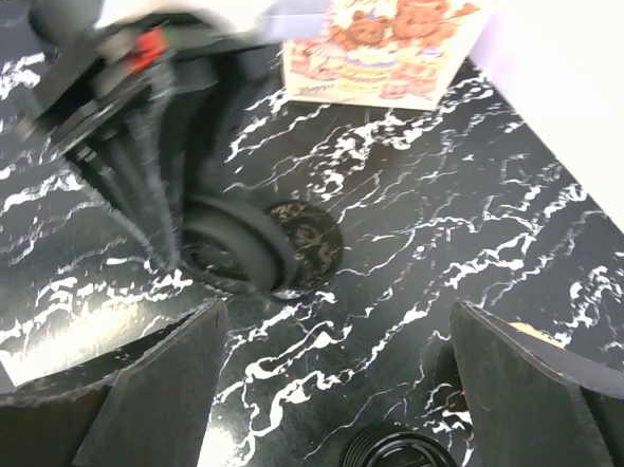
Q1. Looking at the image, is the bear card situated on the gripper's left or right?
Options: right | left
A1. right

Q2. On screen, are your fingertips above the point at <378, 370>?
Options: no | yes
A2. yes

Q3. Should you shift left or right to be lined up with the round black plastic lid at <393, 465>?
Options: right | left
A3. right

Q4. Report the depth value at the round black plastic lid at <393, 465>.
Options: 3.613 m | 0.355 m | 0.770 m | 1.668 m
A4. 0.355 m

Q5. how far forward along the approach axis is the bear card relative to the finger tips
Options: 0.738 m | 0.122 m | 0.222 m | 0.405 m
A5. 0.405 m

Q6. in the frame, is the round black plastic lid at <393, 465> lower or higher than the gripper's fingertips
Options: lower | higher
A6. lower

